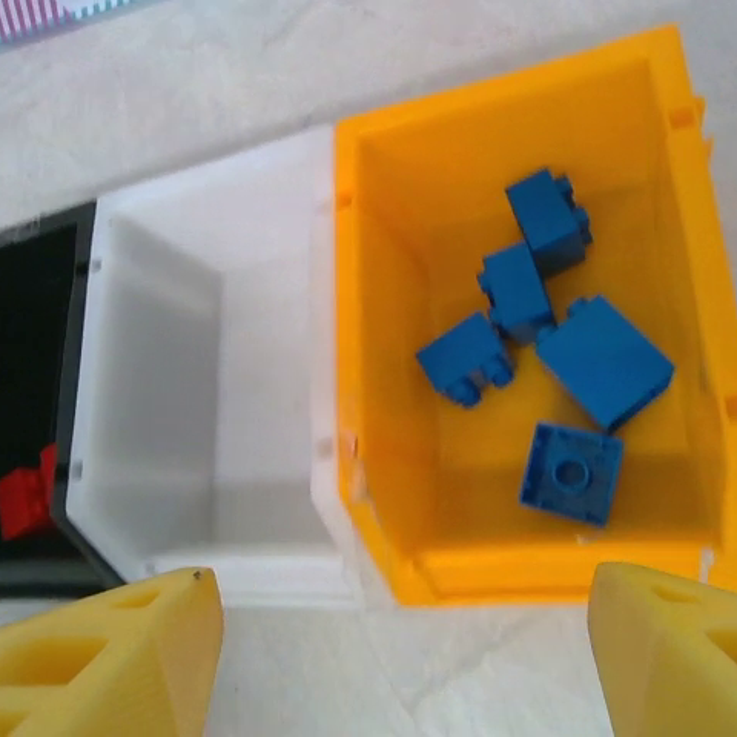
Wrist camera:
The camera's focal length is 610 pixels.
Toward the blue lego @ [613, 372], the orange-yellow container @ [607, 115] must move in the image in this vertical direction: down.
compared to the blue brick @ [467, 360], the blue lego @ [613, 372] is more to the right in this shot.
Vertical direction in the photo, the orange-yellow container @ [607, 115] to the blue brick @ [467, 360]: down.
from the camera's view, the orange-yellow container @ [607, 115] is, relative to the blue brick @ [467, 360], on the right.
